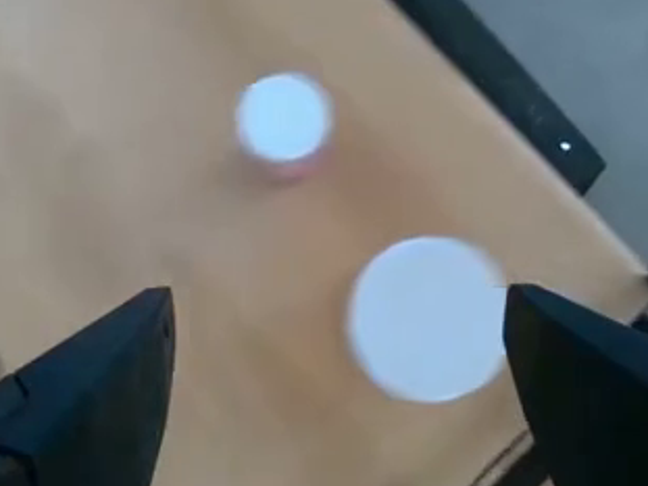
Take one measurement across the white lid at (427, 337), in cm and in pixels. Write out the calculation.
Real size ≈ 4.5 cm
Opposite edges: (427, 236), (427, 401)
Apparent size = 401 - 236 = 165 px
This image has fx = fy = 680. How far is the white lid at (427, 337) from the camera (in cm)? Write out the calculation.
Distance from the camera = focal length · real size / apparent size = 680 · 4.5 / 165 = 18.5 cm
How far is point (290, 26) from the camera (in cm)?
26.6
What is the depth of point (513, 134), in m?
0.262
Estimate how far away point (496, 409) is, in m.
0.250
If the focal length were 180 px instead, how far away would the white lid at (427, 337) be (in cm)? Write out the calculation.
Distance from the camera = focal length · real size / apparent size = 180 · 4.5 / 165 = 4.9 cm
